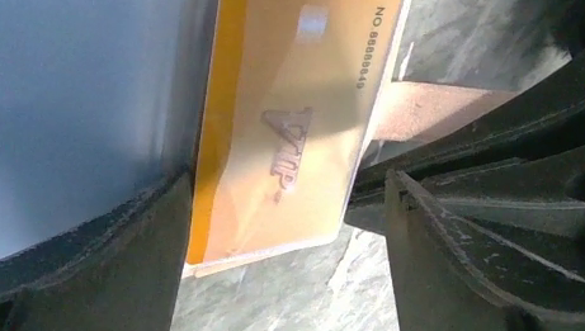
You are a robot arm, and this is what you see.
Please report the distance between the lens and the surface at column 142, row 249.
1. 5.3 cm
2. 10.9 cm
2
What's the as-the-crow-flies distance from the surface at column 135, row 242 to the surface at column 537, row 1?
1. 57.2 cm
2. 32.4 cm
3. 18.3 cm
3
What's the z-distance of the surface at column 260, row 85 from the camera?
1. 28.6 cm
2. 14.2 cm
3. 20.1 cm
2
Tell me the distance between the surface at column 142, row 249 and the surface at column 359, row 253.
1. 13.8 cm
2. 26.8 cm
1
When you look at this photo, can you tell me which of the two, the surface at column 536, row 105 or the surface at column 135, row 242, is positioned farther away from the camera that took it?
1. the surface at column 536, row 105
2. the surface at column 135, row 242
1
